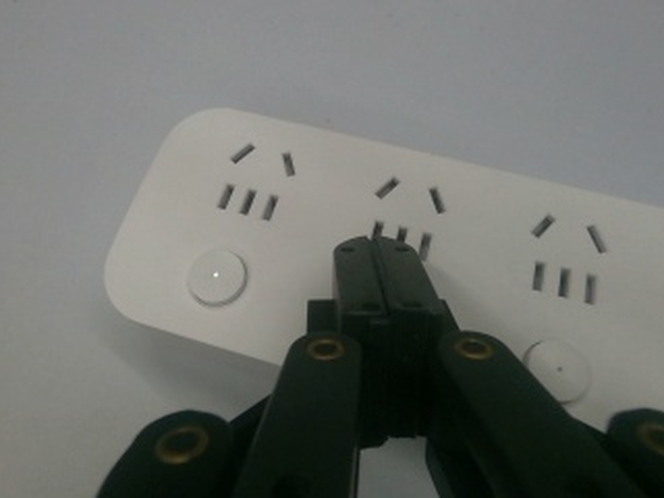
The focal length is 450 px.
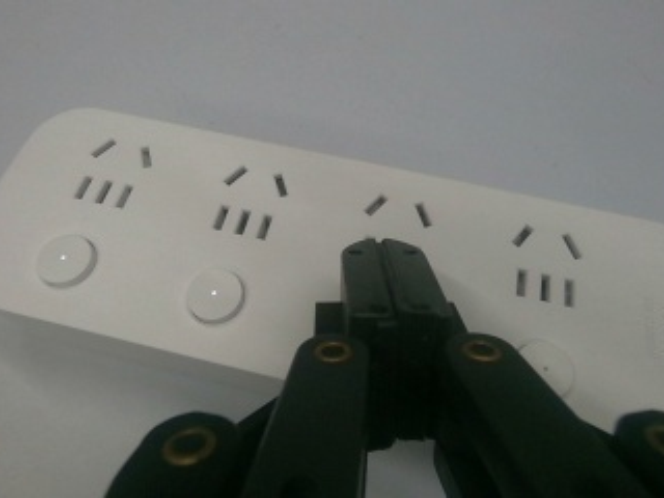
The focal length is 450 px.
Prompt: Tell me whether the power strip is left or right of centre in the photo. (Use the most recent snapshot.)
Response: left

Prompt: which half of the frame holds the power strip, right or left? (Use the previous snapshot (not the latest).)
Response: right

